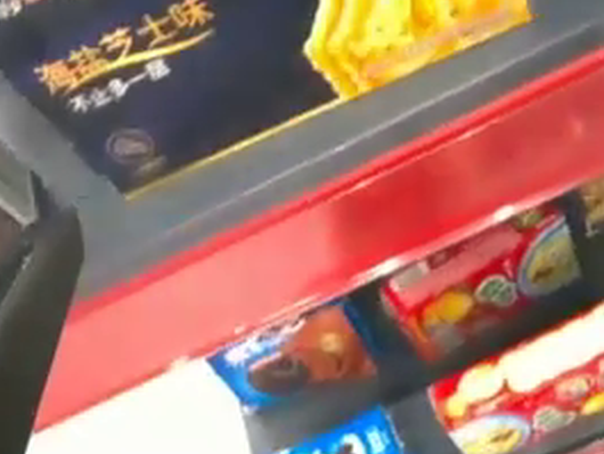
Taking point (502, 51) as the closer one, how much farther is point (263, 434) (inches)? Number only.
15.1

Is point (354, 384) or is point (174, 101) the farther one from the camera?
point (354, 384)

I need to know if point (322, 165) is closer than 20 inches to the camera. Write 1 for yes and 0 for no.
1

